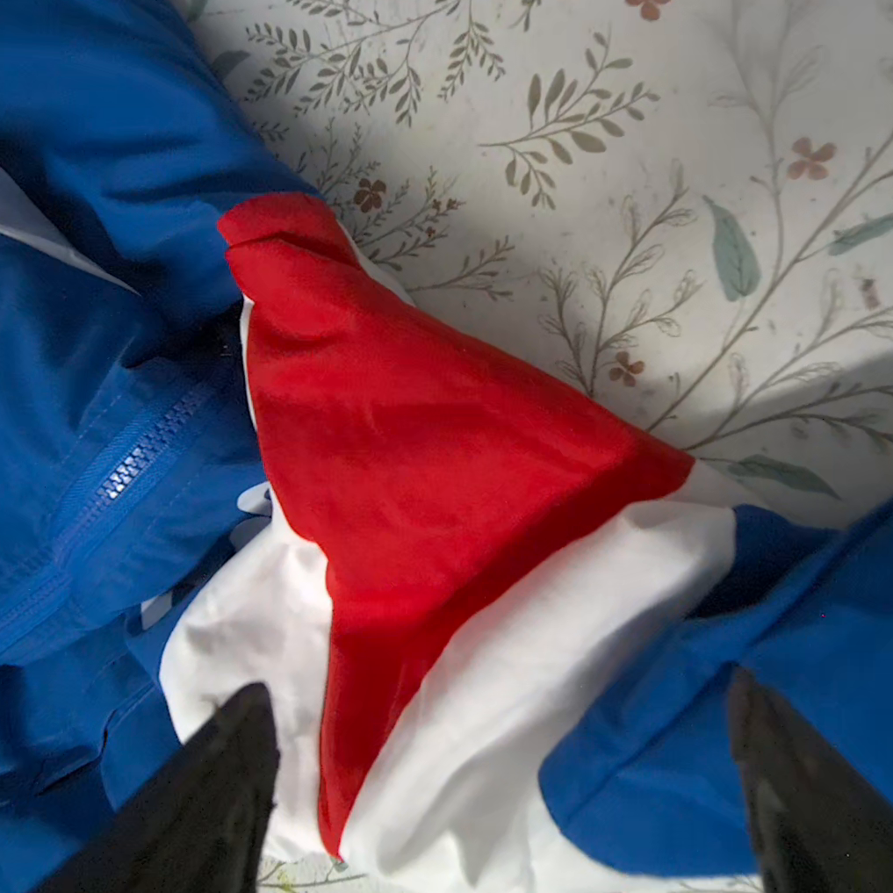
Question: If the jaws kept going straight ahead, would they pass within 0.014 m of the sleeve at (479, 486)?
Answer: No.

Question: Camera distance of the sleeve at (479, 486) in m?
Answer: Approximately 0.191 m.

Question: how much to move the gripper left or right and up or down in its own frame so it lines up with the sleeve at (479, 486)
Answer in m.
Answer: Left: 0.013 m, then down: 0.025 m.

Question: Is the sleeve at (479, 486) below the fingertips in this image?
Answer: No.

